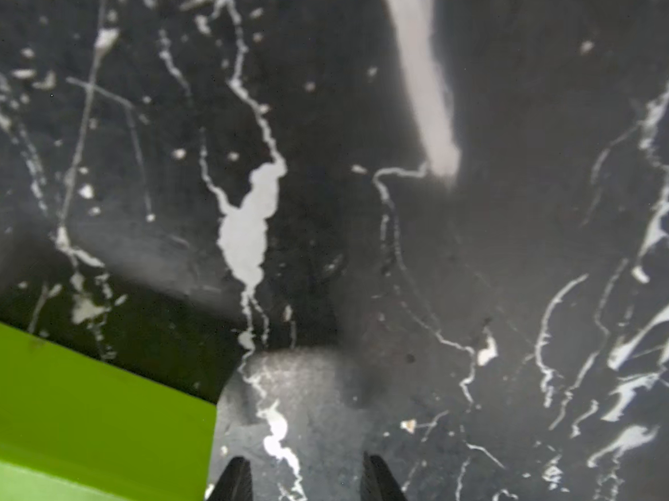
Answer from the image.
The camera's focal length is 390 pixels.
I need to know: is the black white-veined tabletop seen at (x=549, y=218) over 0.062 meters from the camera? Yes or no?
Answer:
yes
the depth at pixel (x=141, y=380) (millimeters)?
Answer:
94 millimeters
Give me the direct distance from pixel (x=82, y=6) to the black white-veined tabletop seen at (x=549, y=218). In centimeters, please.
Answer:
11 centimeters
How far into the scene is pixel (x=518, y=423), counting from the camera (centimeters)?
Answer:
12 centimeters
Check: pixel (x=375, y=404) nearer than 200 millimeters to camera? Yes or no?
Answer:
yes
